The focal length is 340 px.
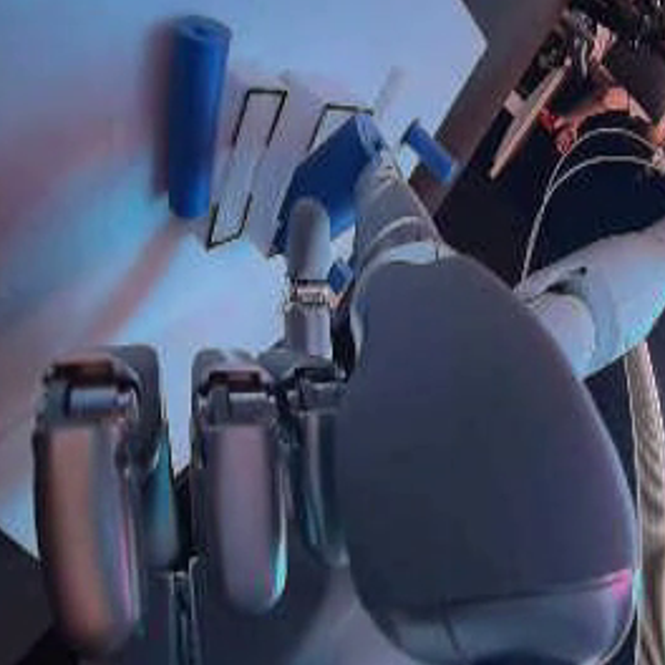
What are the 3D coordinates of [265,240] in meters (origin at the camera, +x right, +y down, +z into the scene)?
(-0.031, -0.034, 0.153)

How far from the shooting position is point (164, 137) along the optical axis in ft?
0.310

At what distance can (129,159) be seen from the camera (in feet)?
0.293

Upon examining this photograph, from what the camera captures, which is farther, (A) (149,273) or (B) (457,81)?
(B) (457,81)

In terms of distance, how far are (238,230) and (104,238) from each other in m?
0.056

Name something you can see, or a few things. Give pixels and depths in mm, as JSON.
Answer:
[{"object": "blue cylinder", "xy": [197, 114], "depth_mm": 83}]

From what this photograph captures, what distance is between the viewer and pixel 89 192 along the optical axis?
0.275 ft

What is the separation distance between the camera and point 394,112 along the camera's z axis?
203mm

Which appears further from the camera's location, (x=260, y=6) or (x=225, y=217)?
(x=225, y=217)

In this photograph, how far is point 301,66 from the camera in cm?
11.8

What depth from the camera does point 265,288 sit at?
0.232 metres

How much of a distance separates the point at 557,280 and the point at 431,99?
22.2cm

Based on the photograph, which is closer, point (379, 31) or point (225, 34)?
point (225, 34)

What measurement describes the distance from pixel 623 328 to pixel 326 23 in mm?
380

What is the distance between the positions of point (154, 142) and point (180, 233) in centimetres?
4.0

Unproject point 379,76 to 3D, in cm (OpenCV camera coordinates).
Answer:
(2.4, -11.2, 16.4)

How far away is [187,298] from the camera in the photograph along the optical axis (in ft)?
0.527

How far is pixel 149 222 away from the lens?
0.366 feet
